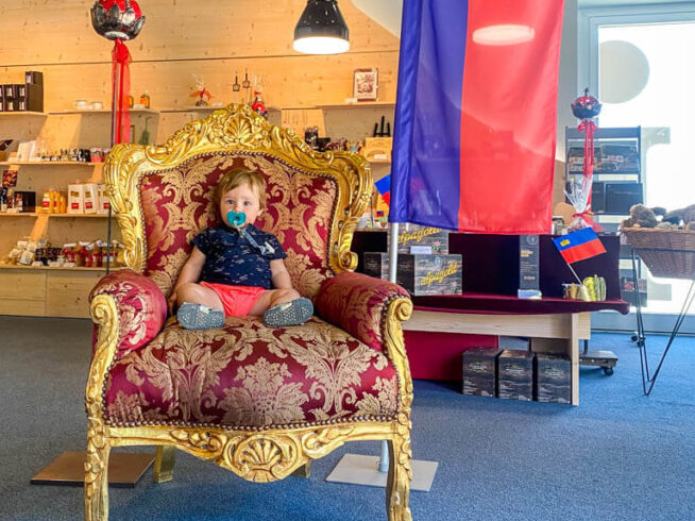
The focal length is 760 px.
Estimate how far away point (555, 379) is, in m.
3.932
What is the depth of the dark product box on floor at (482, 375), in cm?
405.1
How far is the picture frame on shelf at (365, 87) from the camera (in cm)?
664.1
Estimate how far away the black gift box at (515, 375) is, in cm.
397.9
